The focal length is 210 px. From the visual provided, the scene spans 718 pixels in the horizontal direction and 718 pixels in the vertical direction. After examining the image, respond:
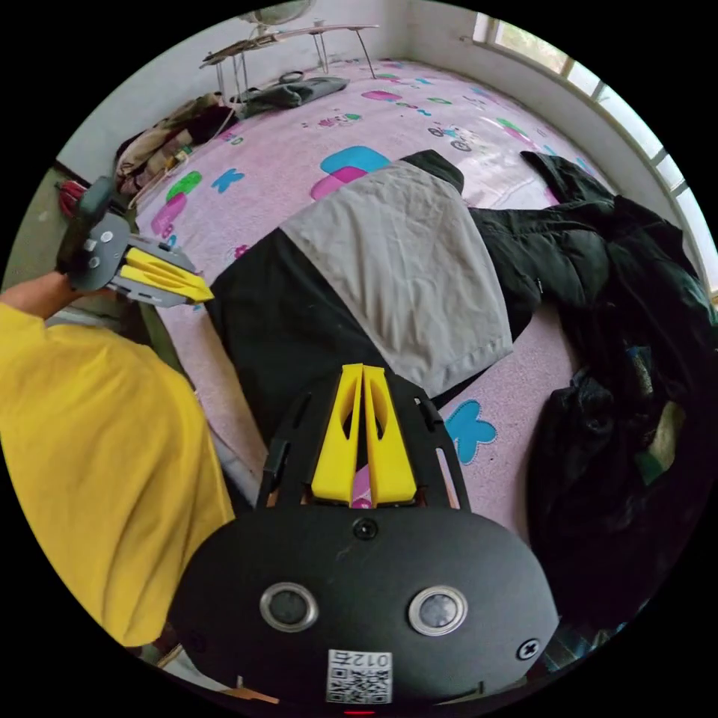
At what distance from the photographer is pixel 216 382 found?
0.240 metres

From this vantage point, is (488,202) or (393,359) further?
(488,202)

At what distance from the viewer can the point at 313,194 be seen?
0.260 metres

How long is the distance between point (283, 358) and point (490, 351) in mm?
200

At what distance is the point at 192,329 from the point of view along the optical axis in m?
0.251

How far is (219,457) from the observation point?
0.233 meters

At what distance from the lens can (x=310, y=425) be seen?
0.261 ft

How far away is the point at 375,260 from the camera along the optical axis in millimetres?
183

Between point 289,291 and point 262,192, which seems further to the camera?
point 262,192

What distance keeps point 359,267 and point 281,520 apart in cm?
19.3

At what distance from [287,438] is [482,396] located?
0.773ft

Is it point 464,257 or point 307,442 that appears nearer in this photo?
point 307,442

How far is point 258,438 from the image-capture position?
23.2cm

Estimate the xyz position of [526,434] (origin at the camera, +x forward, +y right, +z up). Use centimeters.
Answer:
(22.9, 23.4, -9.4)

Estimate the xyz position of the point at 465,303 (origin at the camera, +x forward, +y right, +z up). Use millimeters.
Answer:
(179, 100, 61)

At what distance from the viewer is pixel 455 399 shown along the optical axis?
226 millimetres

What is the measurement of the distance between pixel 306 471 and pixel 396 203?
0.854 ft

